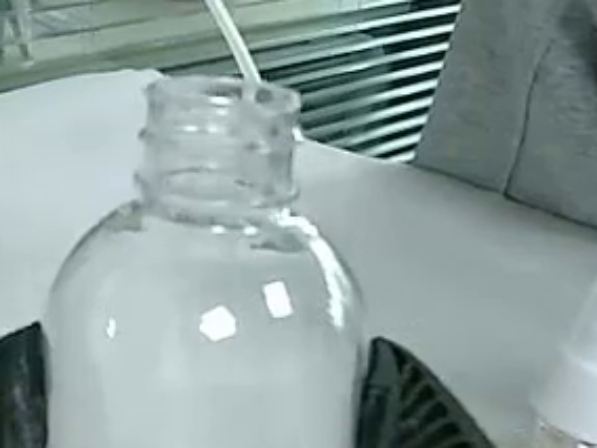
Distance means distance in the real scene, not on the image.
As the crow flies, pixel [49, 150] to pixel [5, 409] is 53.3 cm.
The actual distance between pixel [463, 316] and pixel [324, 7] is close to 61.0 cm.
Pixel [558, 53] and pixel [499, 211] are 16.3 cm apart.
The distance from the camera to pixel [499, 211] is 59.8 cm.
Depth comparison of pixel [324, 7] and pixel [463, 316]: the farther is pixel [324, 7].
